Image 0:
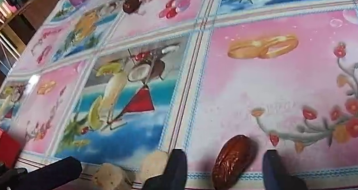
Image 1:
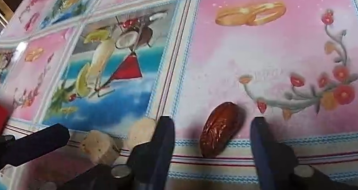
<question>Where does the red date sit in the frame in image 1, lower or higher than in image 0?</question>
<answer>Higher</answer>
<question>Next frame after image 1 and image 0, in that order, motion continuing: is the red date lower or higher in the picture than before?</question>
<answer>Lower</answer>
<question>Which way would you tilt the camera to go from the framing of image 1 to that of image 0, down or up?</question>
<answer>Up</answer>
